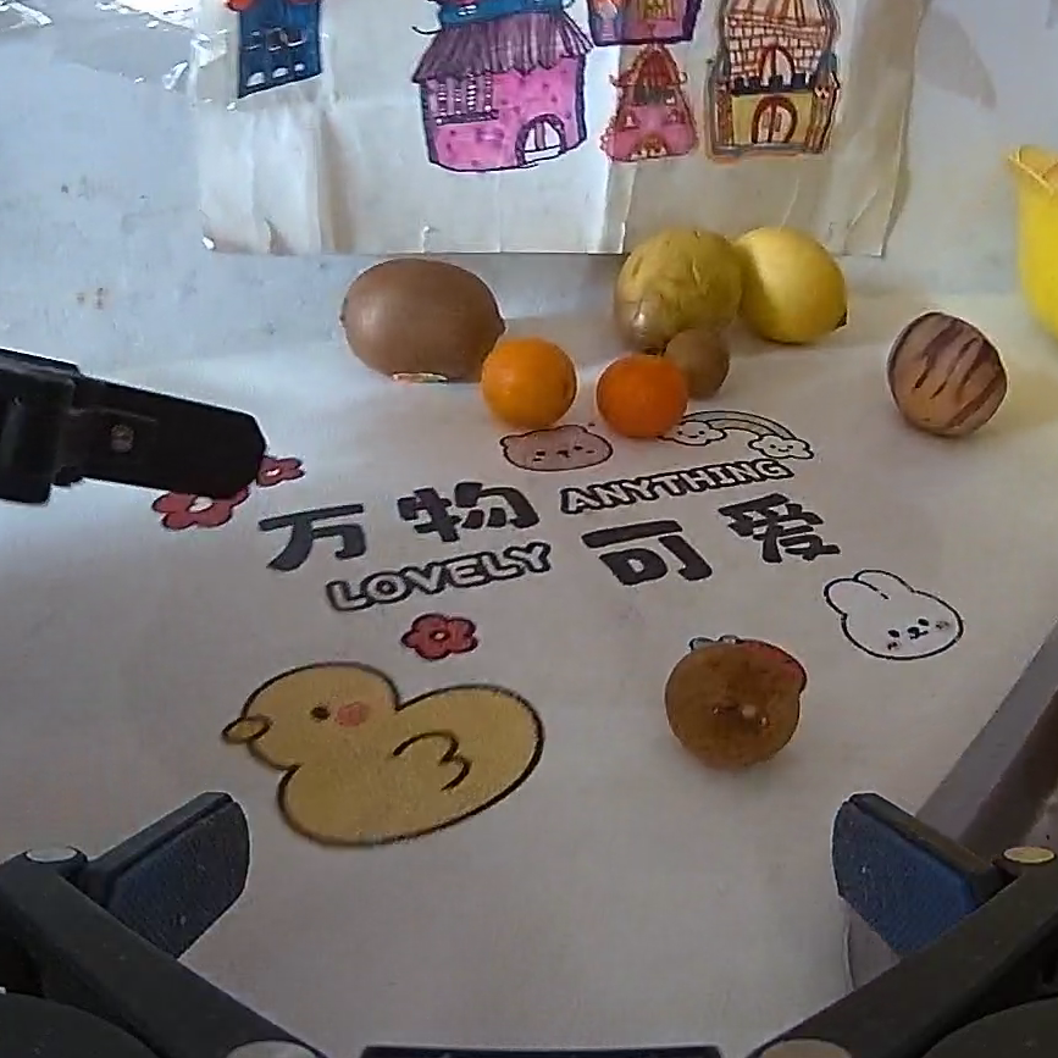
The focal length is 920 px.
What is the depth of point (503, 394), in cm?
31.8
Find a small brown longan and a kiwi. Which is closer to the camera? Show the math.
Small brown longan: pixel (732, 701), depth ≈ 18.6 cm
Kiwi: pixel (421, 319), depth ≈ 33.7 cm
Comparison: 18.6 < 33.7
Answer: small brown longan
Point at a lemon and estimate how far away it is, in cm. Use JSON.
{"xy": [790, 286], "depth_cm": 38.9}
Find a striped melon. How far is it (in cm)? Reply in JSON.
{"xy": [946, 374], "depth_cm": 31.9}
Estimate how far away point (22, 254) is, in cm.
32.6
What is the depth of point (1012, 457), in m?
0.329
